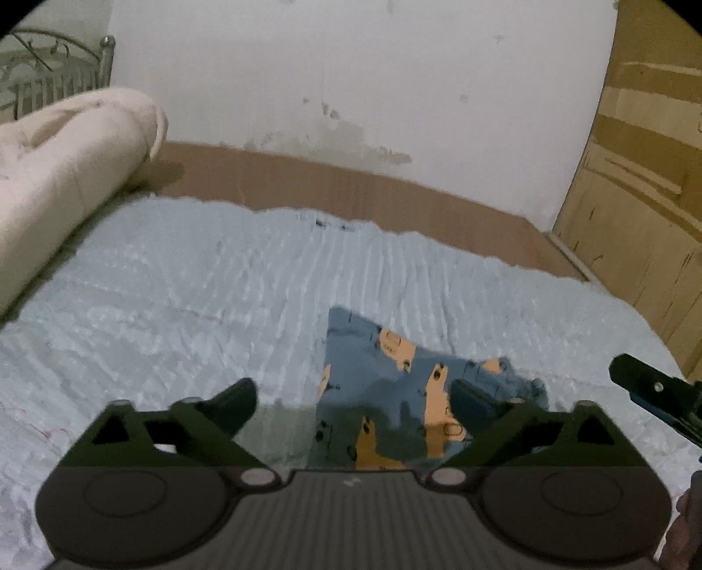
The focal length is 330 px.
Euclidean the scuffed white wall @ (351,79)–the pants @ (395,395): 1276 mm
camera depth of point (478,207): 1230 mm
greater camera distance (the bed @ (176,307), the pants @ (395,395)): The bed
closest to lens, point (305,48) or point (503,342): Point (503,342)
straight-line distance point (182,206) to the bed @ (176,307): 315 mm
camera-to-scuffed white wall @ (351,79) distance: 1088 mm
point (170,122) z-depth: 1182 mm
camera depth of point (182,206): 549 mm
